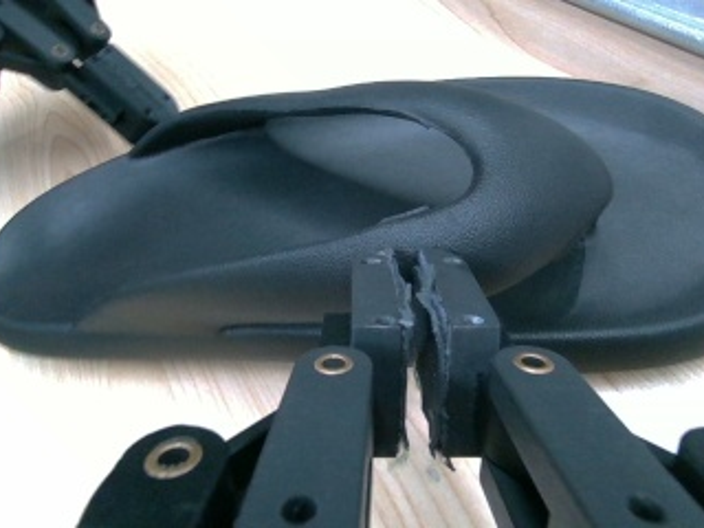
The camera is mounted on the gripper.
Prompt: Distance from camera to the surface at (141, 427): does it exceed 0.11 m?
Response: Yes

